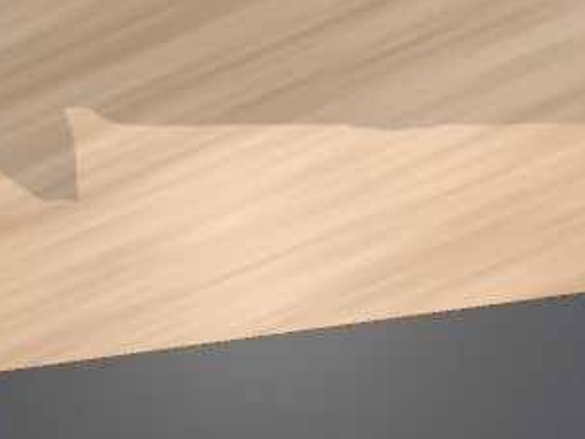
If I'm looking through this camera, how far away is the surface at (488, 6)? Give it in centimetres. Reply in plain English.
Maybe 17.5 centimeters.
Depth of the surface at (192, 291) from the viewer? Give it in centimetres. Reply in plain English.
It's roughly 18.8 centimeters from the lens.
What's the camera depth reading for the surface at (506, 155)? Give it in centimetres. Reply in plain English.
18.2 centimeters or so.
Work out how far the surface at (312, 192) is from the surface at (488, 6). Give it in centimetres. Reply in plain English.
Best guess: 4.8 centimeters.
Can you tell how far the surface at (30, 6) is from the camera? Give it in centimetres. Reply in plain English.
17.4 centimeters or so.
In this picture, how far from the camera is the surface at (108, 354)? Give it in centimetres. Reply in plain English.
Depth: 19.1 centimeters.
Could you estimate how far the surface at (486, 55) is from the camera? Give it in centimetres. Reply in plain English.
That's 17.7 centimeters.
How far off is the surface at (312, 192) from whoever took this picture? Give it in centimetres. Reply in plain English.
About 18.3 centimeters from the camera.
